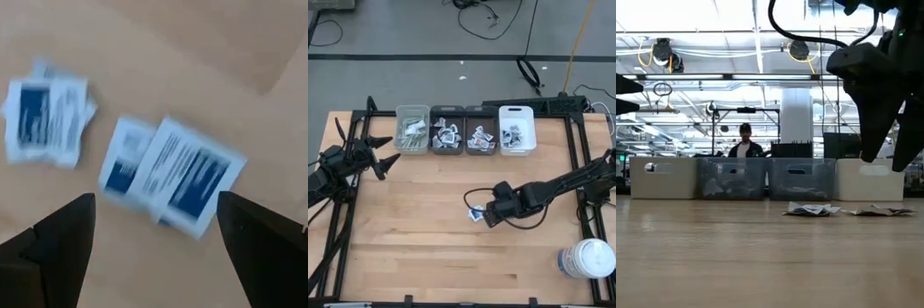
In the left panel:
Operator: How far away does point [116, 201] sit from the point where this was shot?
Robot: Somewhere near 161 mm.
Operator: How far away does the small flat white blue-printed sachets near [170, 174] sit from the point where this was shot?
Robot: Somewhere near 154 mm.
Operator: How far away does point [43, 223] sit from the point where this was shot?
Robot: Somewhere near 74 mm.
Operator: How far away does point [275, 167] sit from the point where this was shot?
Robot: Somewhere near 153 mm.
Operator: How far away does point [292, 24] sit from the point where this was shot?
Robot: Somewhere near 149 mm.
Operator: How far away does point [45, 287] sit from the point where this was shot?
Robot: Somewhere near 58 mm.
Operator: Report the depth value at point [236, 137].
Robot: 154 mm or so.
